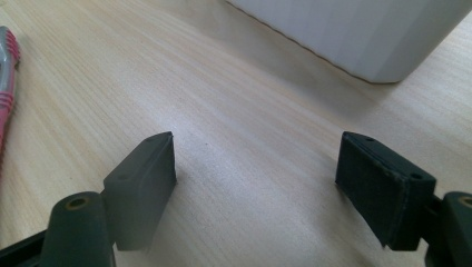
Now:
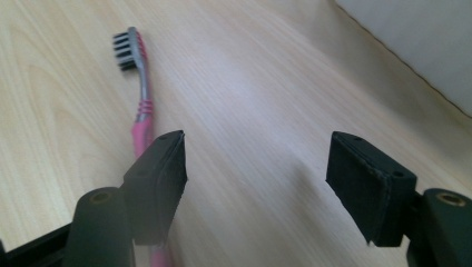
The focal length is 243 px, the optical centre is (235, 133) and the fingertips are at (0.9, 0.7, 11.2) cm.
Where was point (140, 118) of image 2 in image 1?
out of view
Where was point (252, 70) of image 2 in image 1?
[137, 59]
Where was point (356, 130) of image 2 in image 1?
[248, 102]
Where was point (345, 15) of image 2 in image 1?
[232, 7]
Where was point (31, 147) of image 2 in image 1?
out of view
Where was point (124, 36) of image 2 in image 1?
out of view
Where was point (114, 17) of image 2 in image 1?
out of view
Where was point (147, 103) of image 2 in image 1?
[4, 95]
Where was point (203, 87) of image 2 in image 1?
[80, 79]
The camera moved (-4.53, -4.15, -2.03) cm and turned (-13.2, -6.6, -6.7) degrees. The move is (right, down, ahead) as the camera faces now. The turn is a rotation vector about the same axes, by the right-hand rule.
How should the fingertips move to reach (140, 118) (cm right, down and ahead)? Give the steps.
Same point in image 1: out of view, so can't triangulate
Depth by eye ≈ 13.9 cm
Right of the camera = (x - centre x) × depth / focal length = (140 - 235) × 13.9 / 243 = -5.4 cm
Down from the camera = (y - centre y) × depth / focal length = (118 - 133) × 13.9 / 243 = -0.9 cm
Offset = (right, down, depth) - fingertips = (-5.4, -0.9, 13.9) - (0.9, 0.7, 11.2) = (-6.3, -1.6, 2.7) cm
Between the fingers? no
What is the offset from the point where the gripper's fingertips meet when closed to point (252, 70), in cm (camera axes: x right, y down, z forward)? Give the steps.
Same point in image 1: (137, 59)
Lens distortion: small
Without the rotation = (137, 59) rotated by (13.2, 6.6, 6.7) degrees = (173, -14)
Shift in y = -14 - 70 = -84 px
Pixels from centre = -14 - 133 = -147 px
Depth = (focal length × move down - pixels from centre × move ahead) / shift = (243 × (-4.15) - (-147) × (-2.03)) / (-84) = (-1008.45 - 298.41) / (-84) = -1306.86 / (-84) = 15.6 cm
Right of the camera = (x - centre x) × depth / focal length = (252 - 235) × 15.6 / 243 = 1.1 cm
Down from the camera = (y - centre y) × depth / focal length = (70 - 133) × 15.6 / 243 = -4.0 cm
Offset = (right, down, depth) - fingertips = (1.1, -4.0, 15.6) - (0.9, 0.7, 11.2) = (0.2, -4.7, 4.4) cm
Between the fingers? no
